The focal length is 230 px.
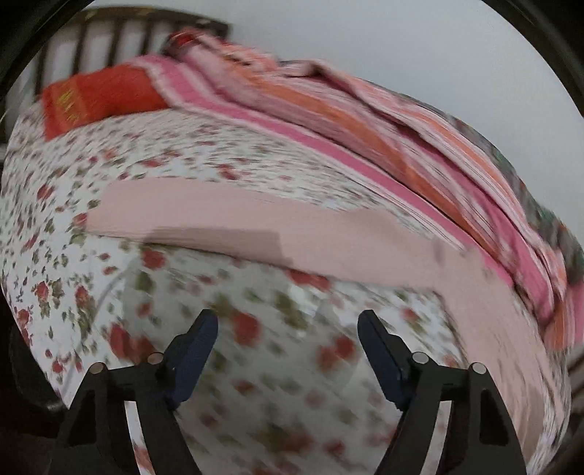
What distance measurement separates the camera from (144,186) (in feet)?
0.623

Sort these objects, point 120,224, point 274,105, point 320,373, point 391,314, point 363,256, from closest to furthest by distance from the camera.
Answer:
1. point 320,373
2. point 120,224
3. point 391,314
4. point 363,256
5. point 274,105

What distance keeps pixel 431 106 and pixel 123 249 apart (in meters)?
0.760

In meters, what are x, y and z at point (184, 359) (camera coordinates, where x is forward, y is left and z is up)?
(0.070, 0.039, -0.039)

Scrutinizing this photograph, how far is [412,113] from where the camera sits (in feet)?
1.279

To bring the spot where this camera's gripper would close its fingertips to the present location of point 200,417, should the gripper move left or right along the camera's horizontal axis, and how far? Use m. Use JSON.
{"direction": "left", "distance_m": 0.047}

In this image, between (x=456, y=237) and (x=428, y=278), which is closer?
(x=428, y=278)

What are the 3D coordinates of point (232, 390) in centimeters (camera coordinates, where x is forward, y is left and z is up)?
(10.7, 3.1, -7.7)

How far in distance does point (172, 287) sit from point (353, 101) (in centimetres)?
50.2

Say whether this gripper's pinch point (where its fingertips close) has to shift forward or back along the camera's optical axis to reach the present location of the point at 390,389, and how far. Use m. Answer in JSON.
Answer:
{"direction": "back", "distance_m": 0.062}

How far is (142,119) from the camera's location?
1.091ft

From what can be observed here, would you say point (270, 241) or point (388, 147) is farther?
point (388, 147)

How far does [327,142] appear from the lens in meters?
0.468

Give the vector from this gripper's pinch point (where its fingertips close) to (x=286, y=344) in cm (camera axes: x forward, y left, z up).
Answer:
(0.7, 0.1, -2.4)

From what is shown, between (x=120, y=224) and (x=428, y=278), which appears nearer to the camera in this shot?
(x=120, y=224)

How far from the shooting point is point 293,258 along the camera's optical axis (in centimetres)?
18.9

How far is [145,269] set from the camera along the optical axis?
138 millimetres

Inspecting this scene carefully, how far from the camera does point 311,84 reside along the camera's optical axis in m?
0.423

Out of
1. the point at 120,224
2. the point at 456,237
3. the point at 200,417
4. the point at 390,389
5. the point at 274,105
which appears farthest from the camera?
the point at 274,105

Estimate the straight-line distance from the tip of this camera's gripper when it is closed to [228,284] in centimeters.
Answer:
5.0

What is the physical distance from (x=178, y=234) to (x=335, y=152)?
1.290 feet

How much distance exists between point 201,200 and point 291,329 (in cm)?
14.4

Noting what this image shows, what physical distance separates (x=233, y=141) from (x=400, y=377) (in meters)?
0.390

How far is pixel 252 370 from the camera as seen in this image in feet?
0.391

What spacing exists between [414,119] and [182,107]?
21.36 inches

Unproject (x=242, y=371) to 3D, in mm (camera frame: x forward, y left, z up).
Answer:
(117, 27, -69)

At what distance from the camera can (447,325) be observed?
19.7cm
